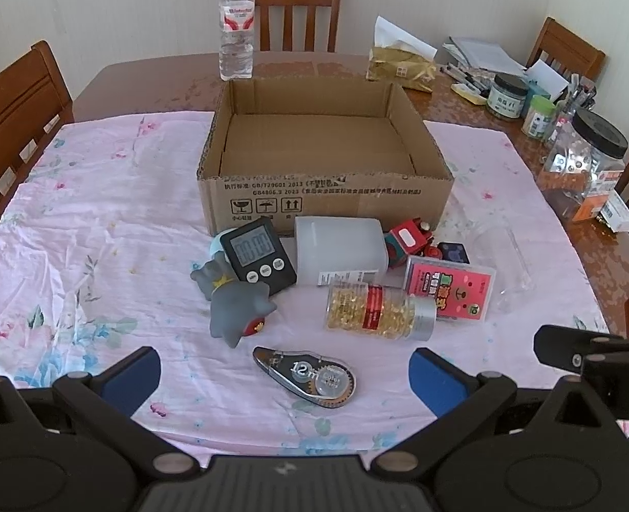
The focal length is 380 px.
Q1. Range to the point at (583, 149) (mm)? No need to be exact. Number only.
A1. 398

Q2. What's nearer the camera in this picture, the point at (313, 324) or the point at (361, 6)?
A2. point at (313, 324)

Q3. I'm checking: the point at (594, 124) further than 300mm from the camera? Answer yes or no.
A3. Yes.

